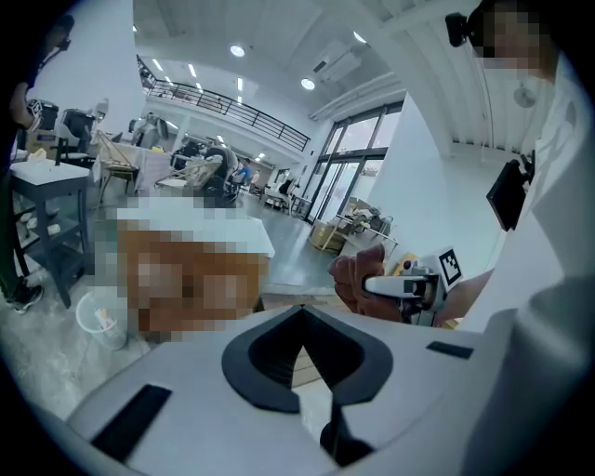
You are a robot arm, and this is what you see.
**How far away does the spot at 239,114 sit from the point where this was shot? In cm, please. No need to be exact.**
434cm

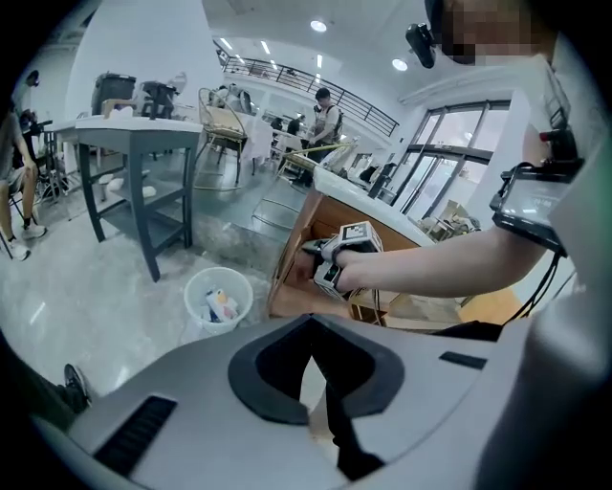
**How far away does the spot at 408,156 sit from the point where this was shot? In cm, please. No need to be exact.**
396cm

